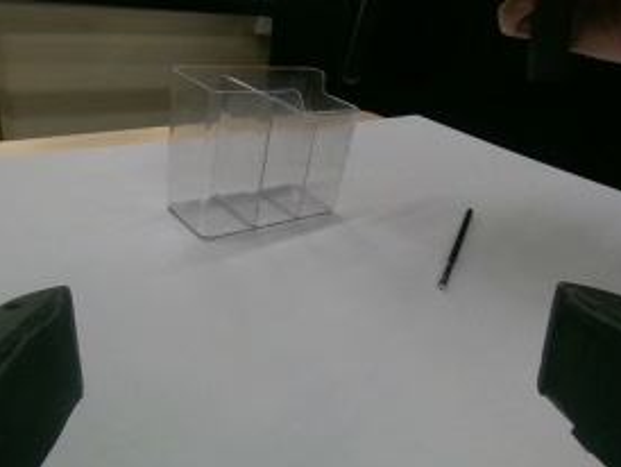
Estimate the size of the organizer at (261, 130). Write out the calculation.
True size ≈ 12.9 cm
Opposite edges: (171, 151), (345, 155)
Size in the image = √((345 − 171)² + (155 − 151)²) = 174 px
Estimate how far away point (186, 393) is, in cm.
22.3
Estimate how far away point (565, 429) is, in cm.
23.7
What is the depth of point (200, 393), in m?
0.225
